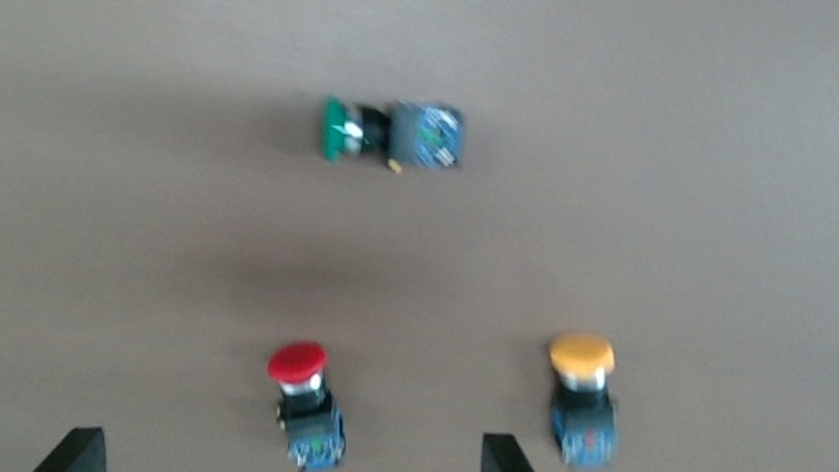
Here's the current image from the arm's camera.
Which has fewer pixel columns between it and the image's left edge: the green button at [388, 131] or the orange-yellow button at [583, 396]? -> the green button
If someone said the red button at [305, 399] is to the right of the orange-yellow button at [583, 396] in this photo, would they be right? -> no
